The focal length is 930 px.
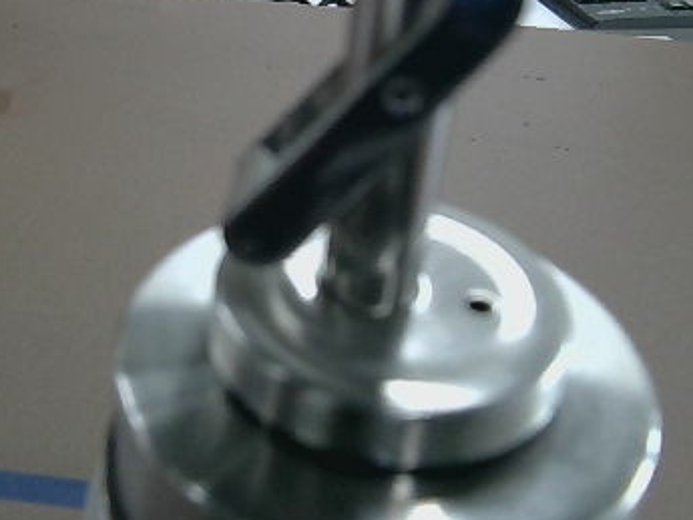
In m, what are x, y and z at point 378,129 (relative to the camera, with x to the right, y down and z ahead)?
(0.004, -0.018, 0.130)

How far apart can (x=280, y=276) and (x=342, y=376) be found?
0.023 meters

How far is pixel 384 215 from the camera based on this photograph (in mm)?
141

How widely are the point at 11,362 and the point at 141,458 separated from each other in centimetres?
18.4

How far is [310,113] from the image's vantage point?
0.438ft

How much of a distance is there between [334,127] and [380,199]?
0.050ft

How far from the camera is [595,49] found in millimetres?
588

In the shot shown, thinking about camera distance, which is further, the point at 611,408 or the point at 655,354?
the point at 655,354

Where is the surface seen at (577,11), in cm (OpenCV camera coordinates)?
(21.7, -23.6, 89.2)

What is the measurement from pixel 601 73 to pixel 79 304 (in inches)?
14.06

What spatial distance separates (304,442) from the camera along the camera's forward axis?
141mm

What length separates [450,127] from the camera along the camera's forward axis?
484 millimetres

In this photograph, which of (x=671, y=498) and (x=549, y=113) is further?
(x=549, y=113)

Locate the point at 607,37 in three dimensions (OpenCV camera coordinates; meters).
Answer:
(0.165, -0.143, 0.605)

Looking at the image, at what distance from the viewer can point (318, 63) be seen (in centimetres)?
52.6

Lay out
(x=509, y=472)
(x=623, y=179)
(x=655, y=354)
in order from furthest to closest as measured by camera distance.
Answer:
1. (x=623, y=179)
2. (x=655, y=354)
3. (x=509, y=472)

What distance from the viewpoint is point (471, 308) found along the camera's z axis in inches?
6.02

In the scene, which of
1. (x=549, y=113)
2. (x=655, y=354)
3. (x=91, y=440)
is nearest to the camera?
(x=91, y=440)

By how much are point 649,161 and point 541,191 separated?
0.236ft

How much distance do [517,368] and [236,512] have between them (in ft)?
0.154

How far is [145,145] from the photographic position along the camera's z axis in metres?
0.432

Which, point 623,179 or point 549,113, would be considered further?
point 549,113

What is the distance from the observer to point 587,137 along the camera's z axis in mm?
493
